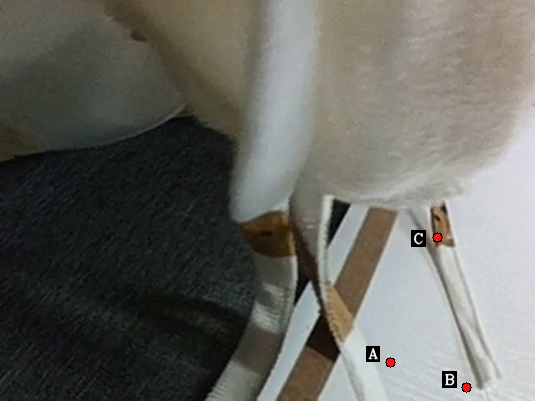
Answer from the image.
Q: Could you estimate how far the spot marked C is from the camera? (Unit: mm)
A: ~299 millimetres
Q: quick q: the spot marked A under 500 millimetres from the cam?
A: yes
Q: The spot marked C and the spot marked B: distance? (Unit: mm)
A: ~86 millimetres
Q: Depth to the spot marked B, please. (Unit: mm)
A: ~244 millimetres
